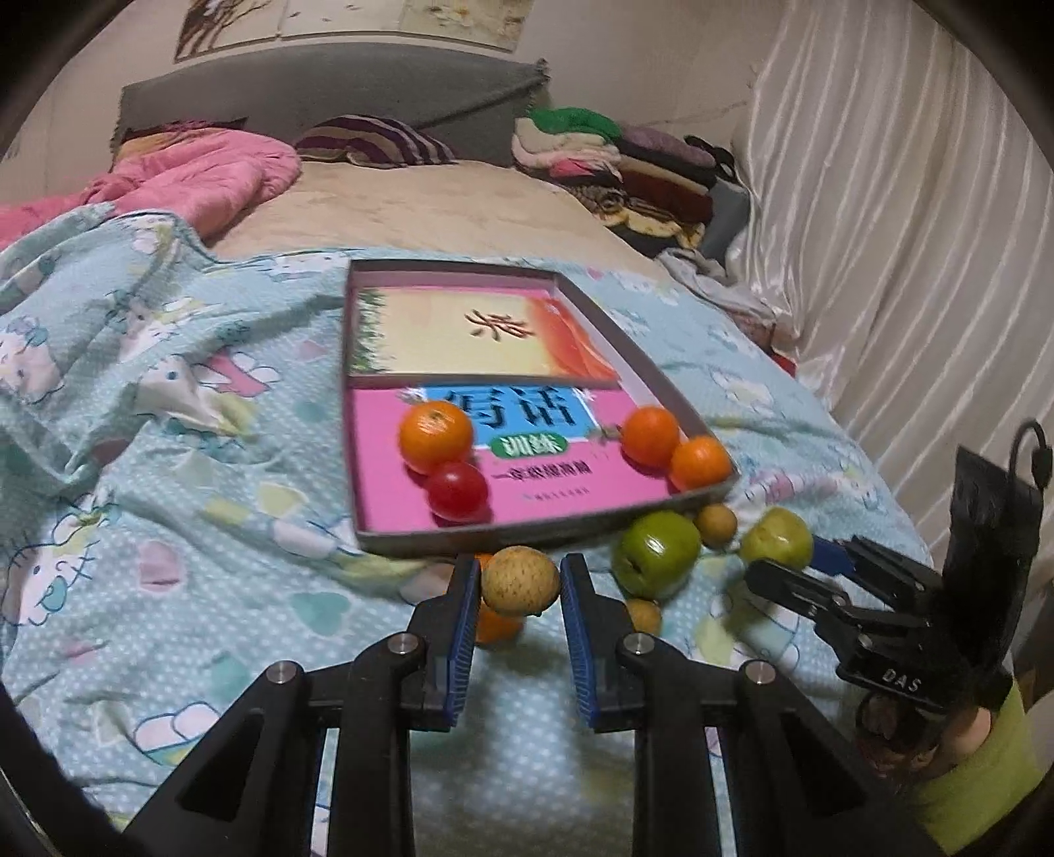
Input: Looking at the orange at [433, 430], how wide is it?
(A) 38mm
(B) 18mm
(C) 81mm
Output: A
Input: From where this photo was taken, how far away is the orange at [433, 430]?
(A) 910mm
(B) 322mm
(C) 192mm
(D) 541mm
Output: C
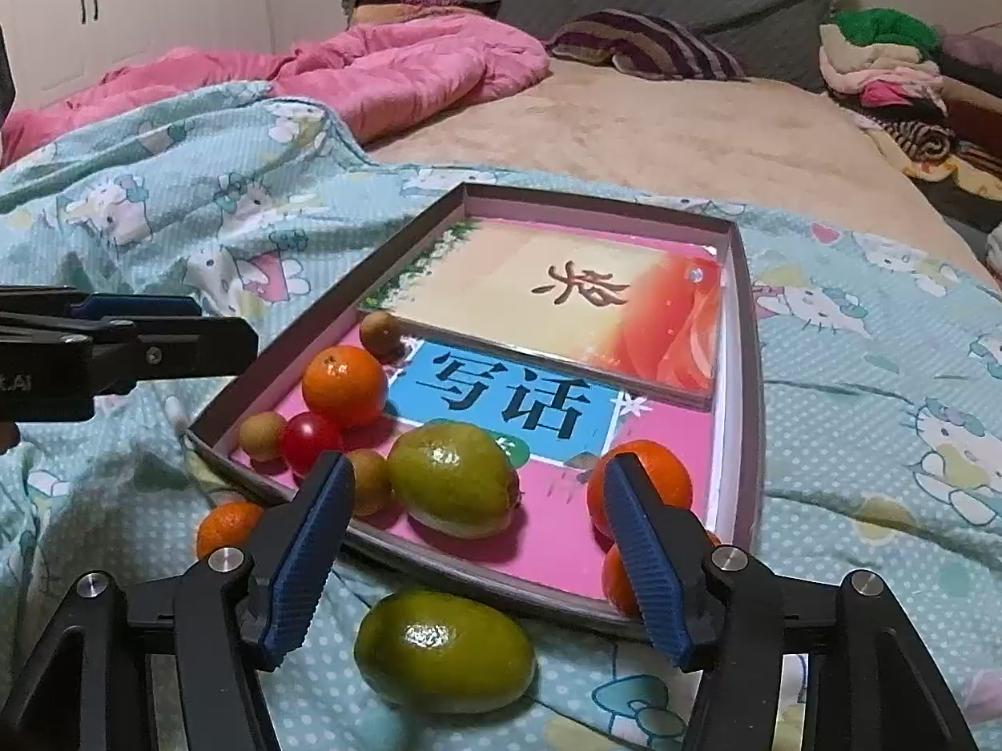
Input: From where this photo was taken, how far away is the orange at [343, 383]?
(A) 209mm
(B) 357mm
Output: A
